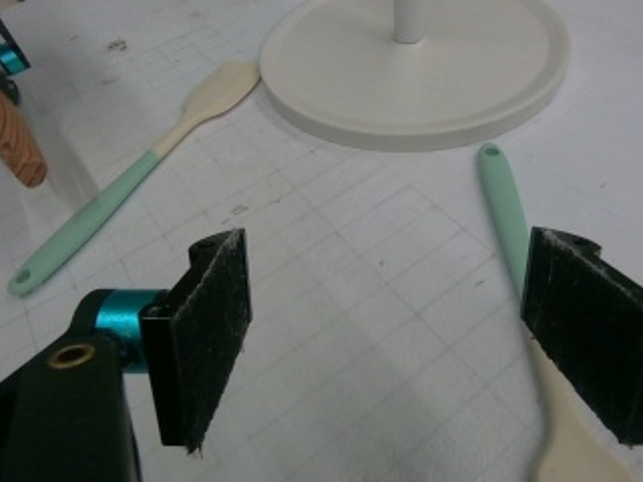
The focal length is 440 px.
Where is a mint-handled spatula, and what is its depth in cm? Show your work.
Position in the image: (230, 83)
Edge pixels: (18, 294), (249, 64)
Apparent size = √((249 − 18)² + (294 − 64)²) = 326 px
Real size ≈ 20.7 cm
Distance = focal length × real size ÷ apparent size = 440 × 20.7 ÷ 326 = 27.9 cm
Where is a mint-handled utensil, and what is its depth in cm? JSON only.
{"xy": [573, 460], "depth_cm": 13.8}
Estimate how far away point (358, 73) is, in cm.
27.9
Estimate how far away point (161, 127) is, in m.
0.29
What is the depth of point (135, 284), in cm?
21.0
